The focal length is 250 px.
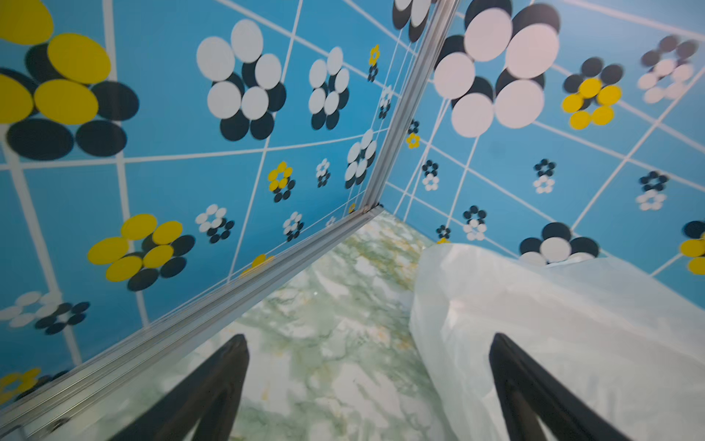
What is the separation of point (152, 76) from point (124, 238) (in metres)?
0.145

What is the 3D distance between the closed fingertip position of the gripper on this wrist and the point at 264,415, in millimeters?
232

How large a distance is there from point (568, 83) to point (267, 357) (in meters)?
0.673

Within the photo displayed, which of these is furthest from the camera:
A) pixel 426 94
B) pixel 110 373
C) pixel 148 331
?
pixel 426 94

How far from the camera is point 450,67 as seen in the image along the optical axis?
0.572 m

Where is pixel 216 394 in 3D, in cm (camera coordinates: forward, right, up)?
(7.6, -4.7, -5.4)

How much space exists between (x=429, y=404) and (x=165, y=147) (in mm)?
397

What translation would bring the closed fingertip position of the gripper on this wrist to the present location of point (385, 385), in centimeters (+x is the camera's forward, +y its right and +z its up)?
(21.5, 2.4, -16.1)

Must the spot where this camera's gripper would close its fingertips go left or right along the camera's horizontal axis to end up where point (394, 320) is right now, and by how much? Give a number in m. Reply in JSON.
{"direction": "right", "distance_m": 0.044}

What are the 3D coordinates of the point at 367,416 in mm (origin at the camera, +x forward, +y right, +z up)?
(275, -1, -221)

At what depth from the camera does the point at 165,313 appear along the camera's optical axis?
318mm

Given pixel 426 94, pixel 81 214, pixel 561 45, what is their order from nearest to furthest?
pixel 81 214
pixel 561 45
pixel 426 94

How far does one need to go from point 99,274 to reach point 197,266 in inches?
3.88

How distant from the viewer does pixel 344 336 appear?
1.125 ft

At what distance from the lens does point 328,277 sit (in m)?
0.420

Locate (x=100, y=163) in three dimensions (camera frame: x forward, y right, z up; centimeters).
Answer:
(19.4, -21.1, 3.0)

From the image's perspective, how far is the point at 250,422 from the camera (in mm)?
237

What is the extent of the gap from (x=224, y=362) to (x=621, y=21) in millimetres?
701

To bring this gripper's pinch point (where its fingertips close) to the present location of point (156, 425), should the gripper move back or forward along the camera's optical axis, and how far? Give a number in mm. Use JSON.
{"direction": "back", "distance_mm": 40}

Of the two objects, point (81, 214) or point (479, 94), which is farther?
point (479, 94)

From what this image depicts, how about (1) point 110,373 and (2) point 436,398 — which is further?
(2) point 436,398

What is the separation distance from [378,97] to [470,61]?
0.750ft

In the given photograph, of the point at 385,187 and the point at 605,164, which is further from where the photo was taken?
the point at 385,187

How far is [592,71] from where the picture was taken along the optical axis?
1.532 ft

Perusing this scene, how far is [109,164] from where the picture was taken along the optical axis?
19.9cm

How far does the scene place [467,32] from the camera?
540mm

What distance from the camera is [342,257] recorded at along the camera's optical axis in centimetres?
47.4
